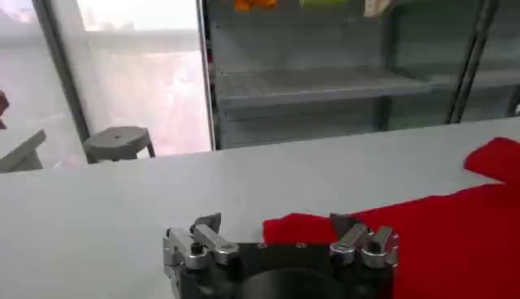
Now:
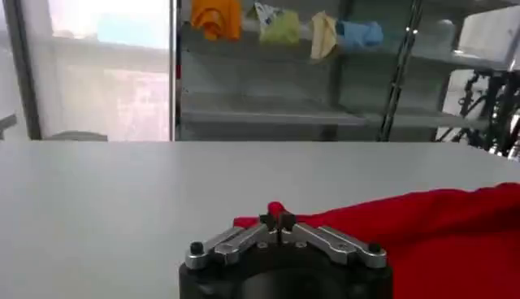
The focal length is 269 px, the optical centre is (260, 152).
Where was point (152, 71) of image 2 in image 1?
[184, 54]
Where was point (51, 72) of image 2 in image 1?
[88, 70]
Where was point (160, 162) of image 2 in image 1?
[193, 187]
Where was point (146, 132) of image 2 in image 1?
[186, 120]
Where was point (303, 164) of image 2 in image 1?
[380, 172]
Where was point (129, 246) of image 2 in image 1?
out of view
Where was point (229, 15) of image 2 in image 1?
out of view
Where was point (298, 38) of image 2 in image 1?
out of view
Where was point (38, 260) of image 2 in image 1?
out of view
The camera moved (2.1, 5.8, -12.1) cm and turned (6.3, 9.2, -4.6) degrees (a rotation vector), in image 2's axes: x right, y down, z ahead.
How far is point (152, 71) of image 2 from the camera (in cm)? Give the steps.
Same point in image 1: (184, 54)
Lens distortion: small
Corrected for the turn = (184, 54) rotated by (-6.3, -9.2, 4.6) degrees = (146, 74)
Shift in x = 146 - 152 = -6 px, too small to triangulate
Depth ~ 145.0 cm
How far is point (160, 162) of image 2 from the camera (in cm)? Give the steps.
Same point in image 1: (193, 187)
Lens distortion: small
Corrected for the turn = (193, 187) rotated by (-6.3, -9.2, 4.6) degrees = (139, 213)
Shift in y = 213 - 162 = 51 px
Pixels from centre = 213 - 152 = 61 px
Depth = (focal length * move down - pixels from centre * move ahead) / shift = (269 * 5.8 - 61 * (-12.1)) / 51 = (1560.2 - (-738.1)) / 51 = 2298.3 / 51 = 45.1 cm
